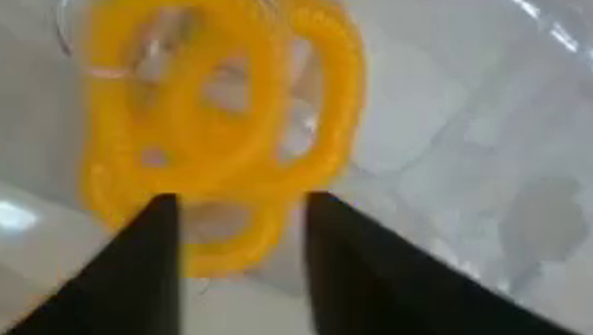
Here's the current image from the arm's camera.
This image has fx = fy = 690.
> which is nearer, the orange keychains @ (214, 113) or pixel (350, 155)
the orange keychains @ (214, 113)
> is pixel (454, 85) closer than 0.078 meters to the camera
no
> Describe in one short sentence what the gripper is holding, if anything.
The gripper does not appear to be holding anything.
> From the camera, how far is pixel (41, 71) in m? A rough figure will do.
0.17 meters.
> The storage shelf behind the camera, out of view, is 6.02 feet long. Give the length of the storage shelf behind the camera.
6.02 feet
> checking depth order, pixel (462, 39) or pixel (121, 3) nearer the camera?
Pixel (121, 3) is closest.
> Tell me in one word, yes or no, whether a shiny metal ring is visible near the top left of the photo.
Yes
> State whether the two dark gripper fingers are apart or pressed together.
Apart
